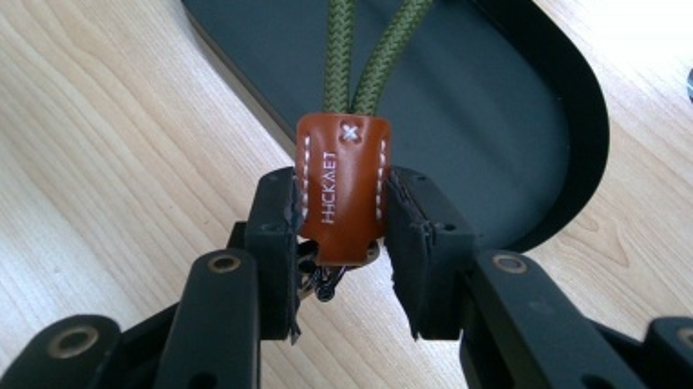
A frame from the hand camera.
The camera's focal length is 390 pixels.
What's the grasp width for the brown leather tag seen at 342,140? -> ~19mm
Could you estimate how far the brown leather tag seen at 342,140 is from the camera? -> ~84mm
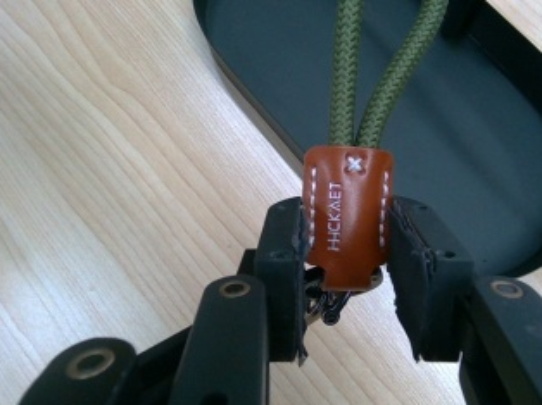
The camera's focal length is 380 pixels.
Could you estimate how far the brown leather tag seen at 347,173 is from the camera? -> ~84mm
